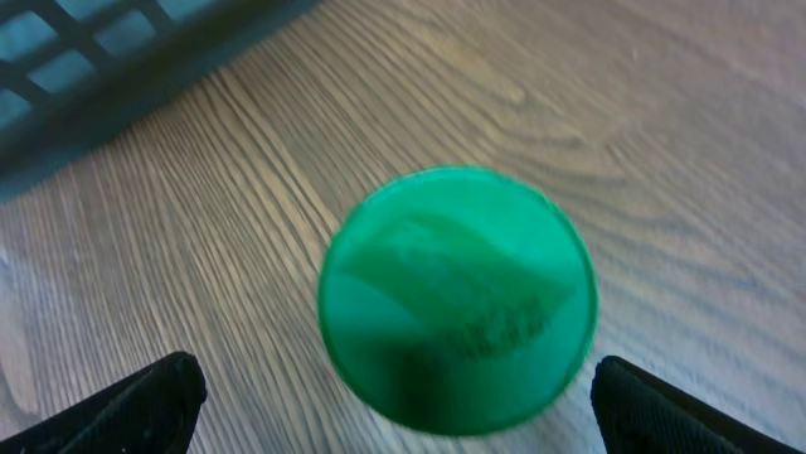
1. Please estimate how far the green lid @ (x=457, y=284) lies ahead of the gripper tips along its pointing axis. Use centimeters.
1.1 cm
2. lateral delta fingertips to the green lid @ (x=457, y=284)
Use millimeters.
14 mm right
